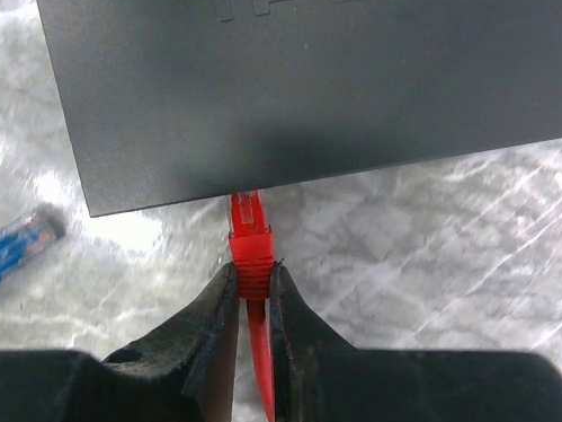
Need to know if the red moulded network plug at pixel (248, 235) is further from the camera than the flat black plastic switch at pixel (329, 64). yes
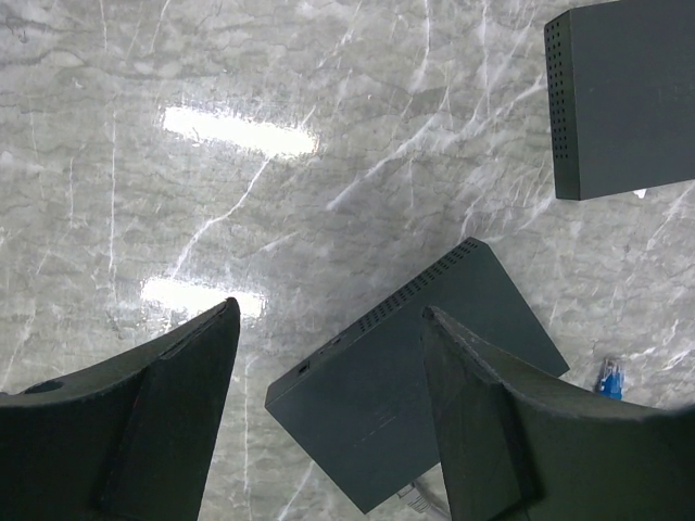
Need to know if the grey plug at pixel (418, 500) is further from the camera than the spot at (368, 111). yes
